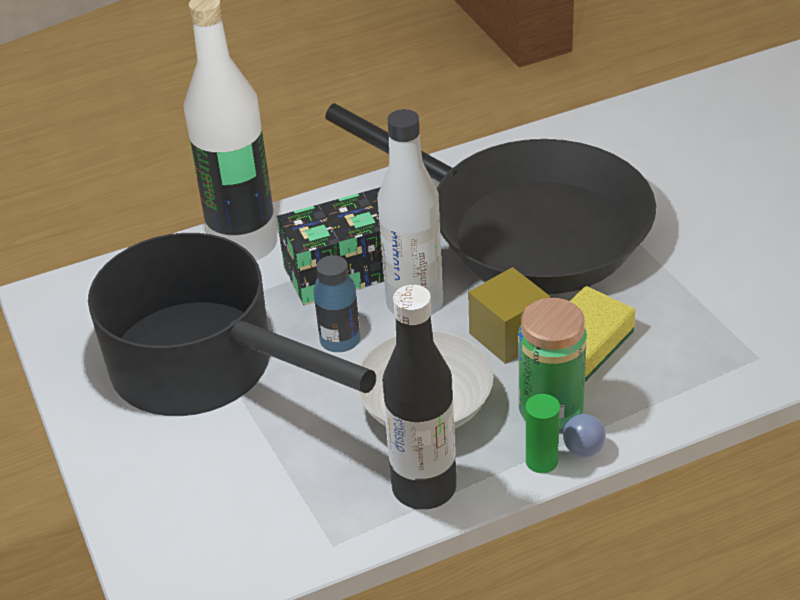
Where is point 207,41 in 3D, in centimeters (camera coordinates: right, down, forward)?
(-18.9, -25.3, 141.7)

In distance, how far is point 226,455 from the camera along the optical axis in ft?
4.488

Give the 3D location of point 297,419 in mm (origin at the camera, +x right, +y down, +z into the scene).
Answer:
(-99, 116, 1398)

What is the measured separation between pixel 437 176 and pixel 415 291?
0.454 meters

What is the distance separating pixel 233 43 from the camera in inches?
141.65

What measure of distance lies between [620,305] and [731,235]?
200 millimetres

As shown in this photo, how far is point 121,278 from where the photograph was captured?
1.464 metres

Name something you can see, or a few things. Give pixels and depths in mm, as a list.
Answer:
- jar [553,355]: 1298 mm
- ball [584,435]: 1315 mm

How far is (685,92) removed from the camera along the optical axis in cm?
177.6

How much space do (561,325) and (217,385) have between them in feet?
1.116

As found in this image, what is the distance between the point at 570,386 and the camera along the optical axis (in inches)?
52.30

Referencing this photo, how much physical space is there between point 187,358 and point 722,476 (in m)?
1.365

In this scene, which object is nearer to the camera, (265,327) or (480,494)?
(480,494)

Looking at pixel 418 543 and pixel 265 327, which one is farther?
pixel 265 327

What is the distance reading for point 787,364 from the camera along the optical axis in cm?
141.8

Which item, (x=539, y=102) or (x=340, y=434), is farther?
(x=539, y=102)

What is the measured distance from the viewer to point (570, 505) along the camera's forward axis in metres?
1.328

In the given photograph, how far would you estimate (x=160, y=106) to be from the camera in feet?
11.175
